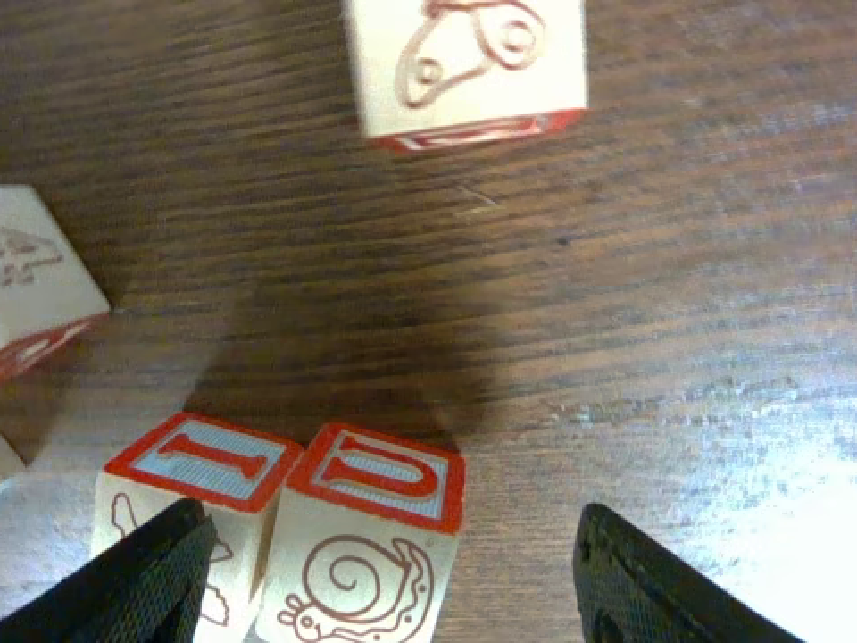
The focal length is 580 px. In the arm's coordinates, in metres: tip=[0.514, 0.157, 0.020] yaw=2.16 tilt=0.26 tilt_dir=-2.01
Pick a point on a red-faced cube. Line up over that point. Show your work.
Red-faced cube: at (368, 520)
Where the gripper would land: (388, 532)
Gap right in the picture: about -0.003 m
Gap up in the picture: about 0.003 m
Picture right, in the arm's axes = (cos(yaw), sin(yaw)) = (cos(2.16), sin(2.16)) = (-0.556, 0.831)
Picture up, in the arm's axes = (-sin(yaw), cos(yaw)) = (-0.831, -0.556)
Move = gap right * picture right + gap up * picture up = -0.003 * (-0.556, 0.831) + 0.003 * (-0.831, -0.556) = (-0.001, -0.004) m
Target = tip + move = (0.514, 0.157) + (-0.001, -0.004) = (0.513, 0.153) m
Length of the move = sqrt((-0.001)^2 + (-0.004)^2) = 0.004 m
Lined up already (within 0.02 m)? 0.004 < 0.02, so yes
